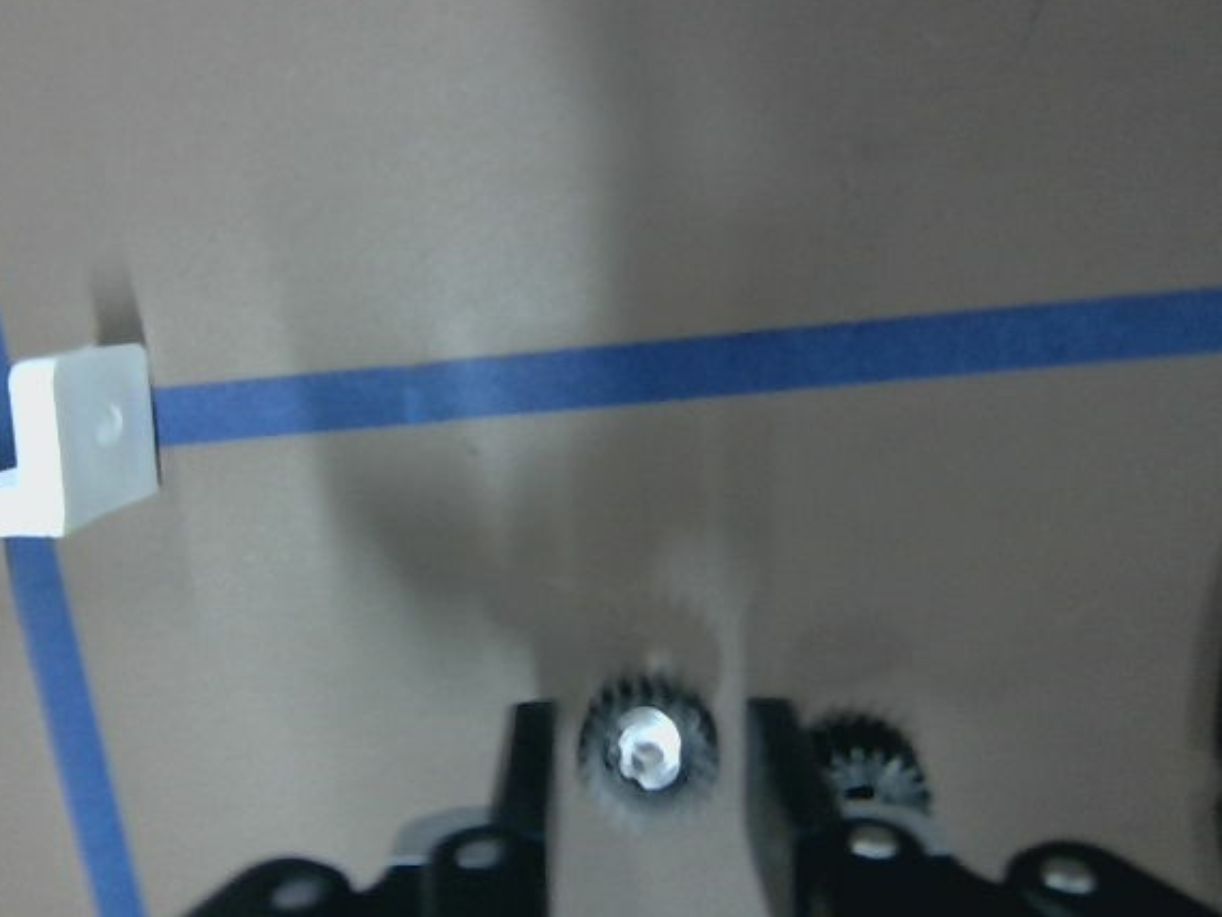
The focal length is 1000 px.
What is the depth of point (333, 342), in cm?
16.1
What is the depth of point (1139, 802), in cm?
16.9
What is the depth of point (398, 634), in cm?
17.2
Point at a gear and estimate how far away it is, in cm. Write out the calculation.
Location: (647, 739)
Endpoints: (632, 676), (661, 815)
Apparent size = √((661 - 632)² + (815 - 676)²) = 142 px
Physical size ≈ 2.6 cm
Depth = focal length · physical size / apparent size = 1000 · 2.6 / 142 = 18.3 cm
